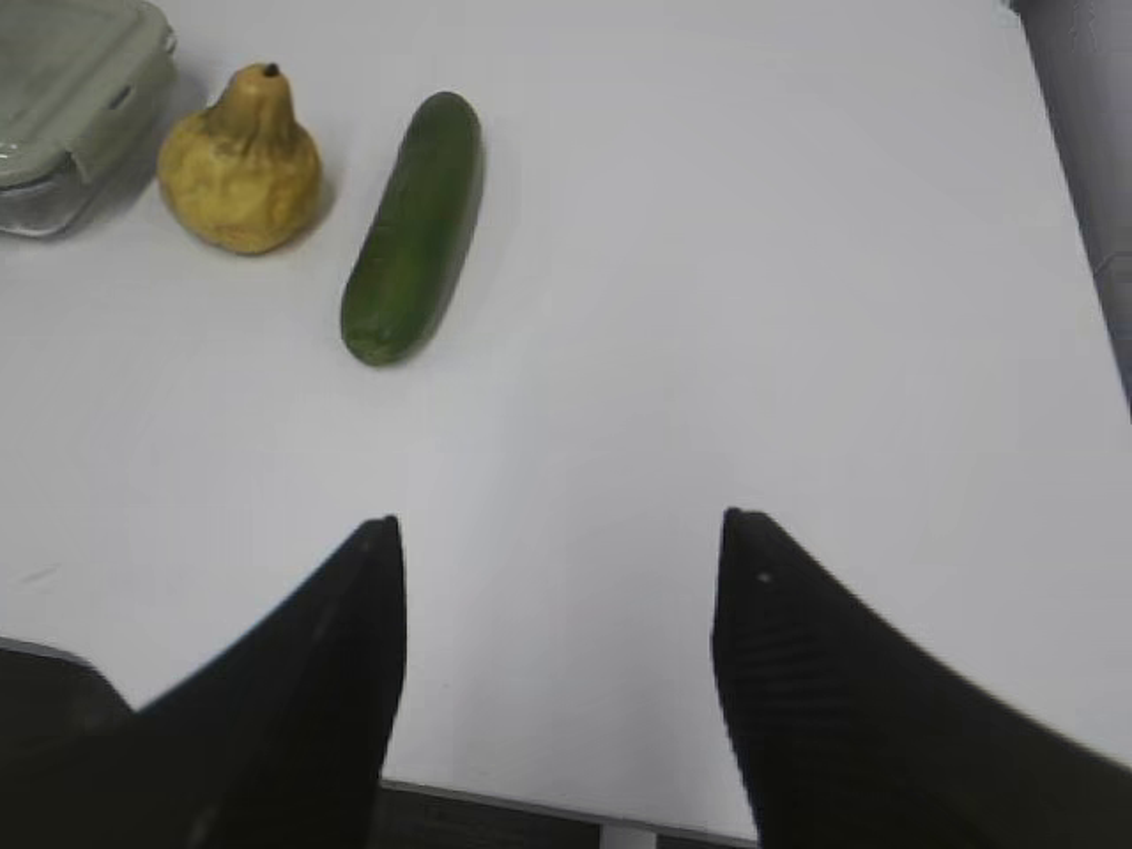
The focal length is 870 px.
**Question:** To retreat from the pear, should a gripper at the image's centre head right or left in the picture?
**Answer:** right

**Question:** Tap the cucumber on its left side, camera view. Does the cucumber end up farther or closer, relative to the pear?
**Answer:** farther

